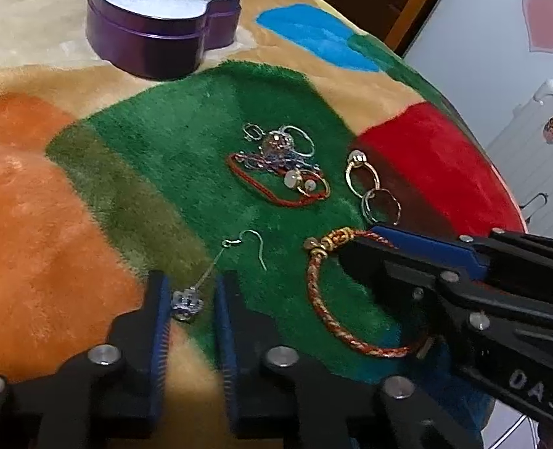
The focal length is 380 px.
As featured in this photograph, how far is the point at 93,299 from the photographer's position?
0.096 metres

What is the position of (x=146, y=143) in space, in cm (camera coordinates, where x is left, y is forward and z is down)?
(5.5, 15.3, -3.5)

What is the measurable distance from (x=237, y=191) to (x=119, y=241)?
5.6 cm

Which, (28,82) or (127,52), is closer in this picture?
(28,82)

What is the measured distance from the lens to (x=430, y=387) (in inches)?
5.27

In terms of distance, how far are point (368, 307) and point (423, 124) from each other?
0.489 ft

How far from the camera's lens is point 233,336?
0.307ft

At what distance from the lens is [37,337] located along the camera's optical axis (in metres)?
0.079

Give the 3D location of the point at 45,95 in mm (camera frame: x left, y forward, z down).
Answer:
(105, 145, -60)

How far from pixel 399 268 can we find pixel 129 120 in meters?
0.131

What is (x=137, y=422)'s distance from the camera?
2.58 inches

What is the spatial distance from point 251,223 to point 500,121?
114.7cm

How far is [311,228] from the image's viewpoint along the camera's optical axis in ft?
0.522

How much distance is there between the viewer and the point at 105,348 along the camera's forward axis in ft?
0.252

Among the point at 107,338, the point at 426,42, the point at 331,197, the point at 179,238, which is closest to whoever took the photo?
the point at 107,338

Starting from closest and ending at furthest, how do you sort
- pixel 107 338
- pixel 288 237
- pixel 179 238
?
1. pixel 107 338
2. pixel 179 238
3. pixel 288 237

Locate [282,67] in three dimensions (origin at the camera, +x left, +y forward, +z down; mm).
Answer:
(-6, 221, -96)

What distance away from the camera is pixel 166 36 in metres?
0.163

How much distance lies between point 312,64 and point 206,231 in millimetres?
156

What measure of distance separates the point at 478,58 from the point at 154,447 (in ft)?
4.060

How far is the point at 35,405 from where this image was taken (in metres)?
0.060

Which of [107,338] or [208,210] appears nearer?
[107,338]
